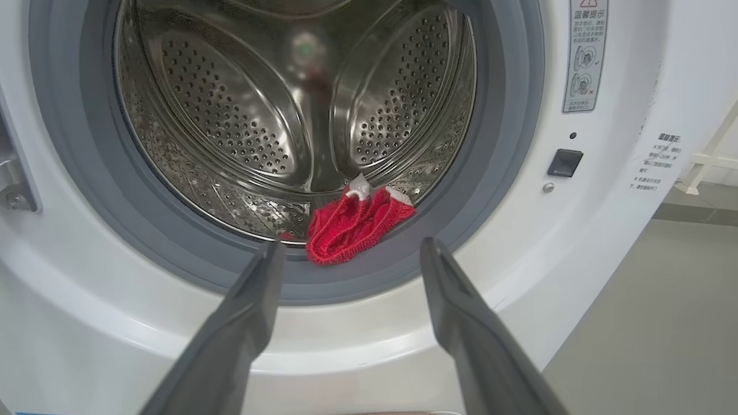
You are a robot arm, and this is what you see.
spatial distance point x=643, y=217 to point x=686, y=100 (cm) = 10.0
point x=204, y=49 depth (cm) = 46.5
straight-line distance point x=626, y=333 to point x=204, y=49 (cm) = 97.7
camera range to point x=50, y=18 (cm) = 16.5
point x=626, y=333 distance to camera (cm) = 76.6
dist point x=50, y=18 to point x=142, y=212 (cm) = 13.5
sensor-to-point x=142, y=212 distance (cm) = 25.0
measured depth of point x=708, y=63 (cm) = 22.2
